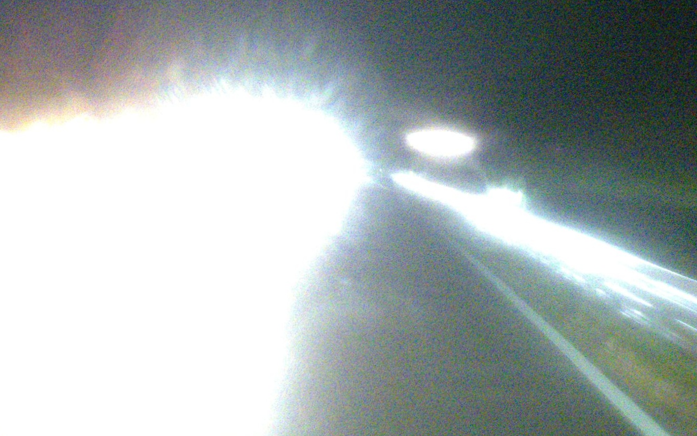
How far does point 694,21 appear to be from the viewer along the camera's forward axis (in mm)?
36618

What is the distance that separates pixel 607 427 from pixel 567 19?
6863cm

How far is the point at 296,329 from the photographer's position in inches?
659

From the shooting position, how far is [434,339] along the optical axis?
49.5 ft

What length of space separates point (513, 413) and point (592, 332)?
481 centimetres

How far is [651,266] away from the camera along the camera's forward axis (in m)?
23.4

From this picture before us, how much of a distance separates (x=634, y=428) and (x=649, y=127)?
29.3 m

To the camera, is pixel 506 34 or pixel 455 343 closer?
pixel 455 343

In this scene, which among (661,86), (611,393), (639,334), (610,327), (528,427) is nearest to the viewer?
(528,427)

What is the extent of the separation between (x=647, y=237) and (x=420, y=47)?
52.3m

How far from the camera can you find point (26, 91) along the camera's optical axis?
36089 mm

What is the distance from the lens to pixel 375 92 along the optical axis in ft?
258

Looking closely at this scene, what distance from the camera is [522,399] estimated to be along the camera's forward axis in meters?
11.6

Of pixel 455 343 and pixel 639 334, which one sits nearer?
pixel 639 334

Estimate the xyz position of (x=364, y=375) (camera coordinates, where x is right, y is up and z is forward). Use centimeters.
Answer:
(11, -110, 1256)

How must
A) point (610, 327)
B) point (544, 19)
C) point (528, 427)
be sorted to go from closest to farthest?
point (528, 427) < point (610, 327) < point (544, 19)

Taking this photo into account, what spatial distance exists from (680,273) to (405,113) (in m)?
57.9

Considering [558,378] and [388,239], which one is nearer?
[558,378]

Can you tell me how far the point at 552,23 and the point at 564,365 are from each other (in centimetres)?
6523

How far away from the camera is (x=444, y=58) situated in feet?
257

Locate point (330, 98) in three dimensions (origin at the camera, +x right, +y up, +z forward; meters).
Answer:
(-0.78, 5.23, 78.67)

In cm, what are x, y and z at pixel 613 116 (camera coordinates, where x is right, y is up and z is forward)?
(641, 244, 4307)

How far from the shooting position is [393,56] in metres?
78.5
